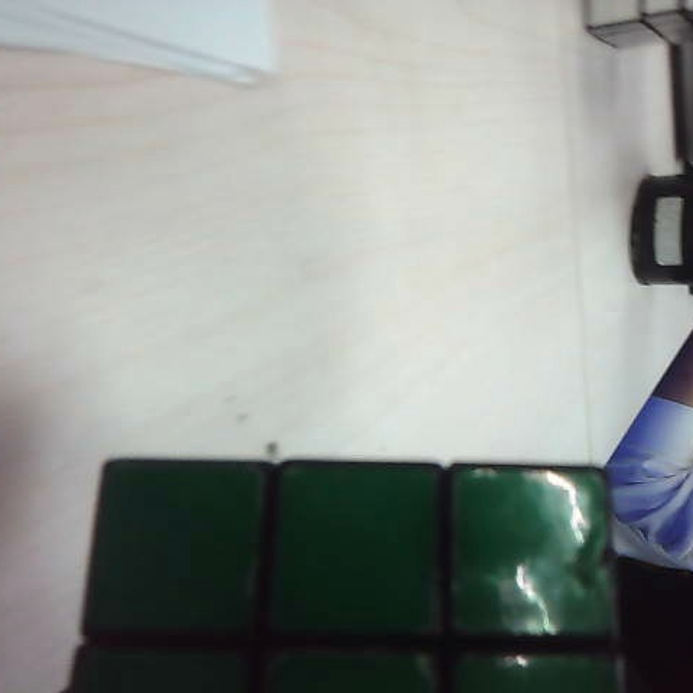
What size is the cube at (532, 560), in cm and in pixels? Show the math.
Physical span ≈ 1.8 cm
Endpoints: (532, 468), (532, 634)
Apparent span = 634 − 468 = 166 px
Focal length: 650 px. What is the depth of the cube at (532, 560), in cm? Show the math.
Depth = focal length × physical span ÷ apparent span = 650 × 1.8 ÷ 166 = 7.0 cm
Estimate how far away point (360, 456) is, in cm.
21.0
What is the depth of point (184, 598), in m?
0.073
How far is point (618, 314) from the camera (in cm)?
42.4
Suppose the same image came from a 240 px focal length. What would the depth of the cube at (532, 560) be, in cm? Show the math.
Depth = focal length × physical span ÷ apparent span = 240 × 1.8 ÷ 166 = 2.6 cm
